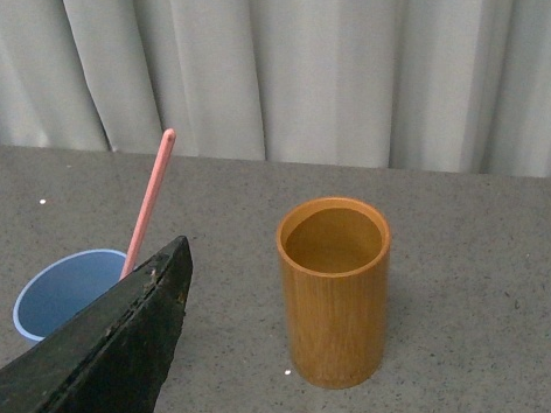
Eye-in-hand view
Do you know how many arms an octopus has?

Eight

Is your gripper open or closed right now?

Can't tell from this view

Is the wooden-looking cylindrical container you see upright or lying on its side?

It is standing upright with its open top facing up.

To line the hand up with the squat brown-orange bamboo-look cylindrical holder @ [332, 292], how far left or right, and how far up or down in centimetres? Reply in plain English.

Shift it 1 cm to the left and 17 cm down.

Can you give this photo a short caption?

Two cups on a speckled grey surface

